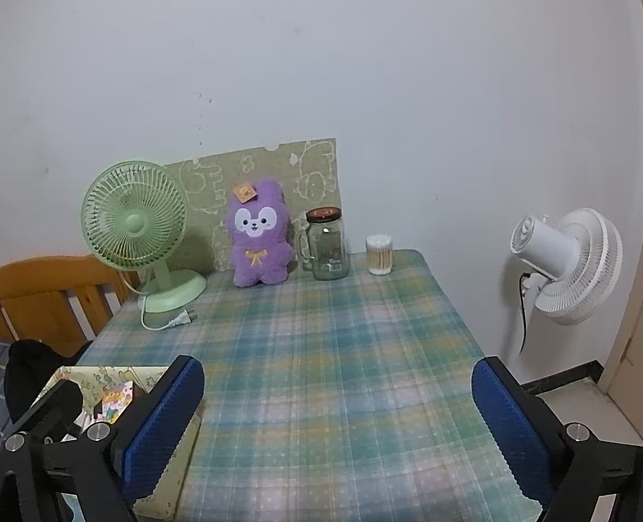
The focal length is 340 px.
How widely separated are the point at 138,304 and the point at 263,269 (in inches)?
12.44

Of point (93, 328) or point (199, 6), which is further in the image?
point (93, 328)

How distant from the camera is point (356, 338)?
53.0cm

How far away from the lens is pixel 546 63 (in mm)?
636

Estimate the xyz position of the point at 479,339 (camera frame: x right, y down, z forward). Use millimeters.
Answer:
(489, 244, 961)

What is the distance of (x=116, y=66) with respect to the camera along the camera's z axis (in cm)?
61.9

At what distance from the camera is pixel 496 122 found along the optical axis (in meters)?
0.710

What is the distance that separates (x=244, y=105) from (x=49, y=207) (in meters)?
0.645

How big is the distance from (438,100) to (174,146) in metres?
0.622

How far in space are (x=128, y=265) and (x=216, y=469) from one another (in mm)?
449

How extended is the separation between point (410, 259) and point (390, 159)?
0.237m

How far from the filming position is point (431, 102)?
0.694 meters

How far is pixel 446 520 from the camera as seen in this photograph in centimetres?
23.8

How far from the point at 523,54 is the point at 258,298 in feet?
2.871

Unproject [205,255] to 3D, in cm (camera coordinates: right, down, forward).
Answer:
(-29.3, -1.4, 82.9)

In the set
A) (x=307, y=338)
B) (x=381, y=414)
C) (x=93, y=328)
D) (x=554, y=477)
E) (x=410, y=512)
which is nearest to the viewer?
(x=554, y=477)

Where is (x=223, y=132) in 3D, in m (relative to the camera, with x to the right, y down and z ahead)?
(-0.224, -0.289, 0.711)

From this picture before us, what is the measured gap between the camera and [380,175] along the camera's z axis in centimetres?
76.2

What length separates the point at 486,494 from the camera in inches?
9.92

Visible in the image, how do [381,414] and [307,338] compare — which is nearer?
[381,414]

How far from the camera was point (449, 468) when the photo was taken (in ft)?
0.961

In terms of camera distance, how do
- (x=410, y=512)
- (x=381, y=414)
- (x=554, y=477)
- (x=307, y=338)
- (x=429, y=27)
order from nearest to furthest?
(x=554, y=477) < (x=410, y=512) < (x=381, y=414) < (x=307, y=338) < (x=429, y=27)

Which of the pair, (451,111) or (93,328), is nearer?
(451,111)
